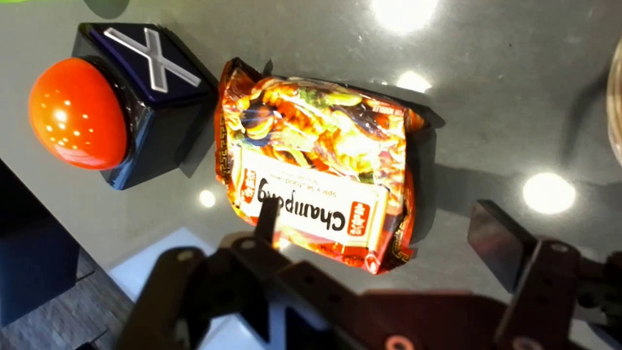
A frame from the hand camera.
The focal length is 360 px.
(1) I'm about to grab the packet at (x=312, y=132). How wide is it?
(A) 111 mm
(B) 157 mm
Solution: (B) 157 mm
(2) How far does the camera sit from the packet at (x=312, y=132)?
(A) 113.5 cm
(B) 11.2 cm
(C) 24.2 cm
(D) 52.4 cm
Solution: (C) 24.2 cm
